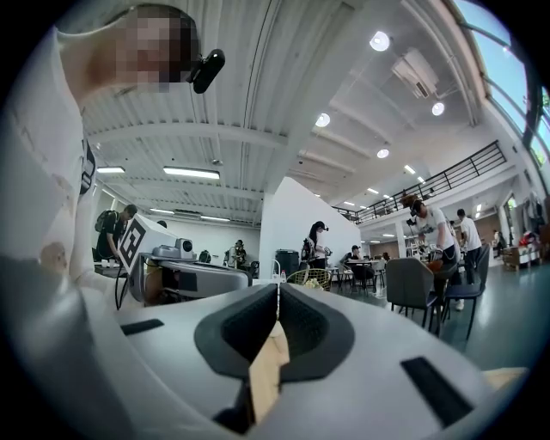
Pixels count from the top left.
1. Depth-wise, the surface at (x=244, y=107) or the surface at (x=393, y=223): which comes first?
the surface at (x=244, y=107)
2. What's the distance between the surface at (x=345, y=196) and the surface at (x=178, y=204), in centimetres? Roughly is fine.
approx. 743 cm
3. When you look at this picture and think about how far things are from the camera, which would you say is nearer, the surface at (x=223, y=189) or the surface at (x=368, y=186)?
the surface at (x=223, y=189)
4. checking depth order, the surface at (x=161, y=161) or the surface at (x=345, y=196) nearer the camera?
the surface at (x=161, y=161)
5. Looking at this photo, what's the depth of the surface at (x=178, y=204), in centimetres? Roughly is fine.
approx. 428 cm
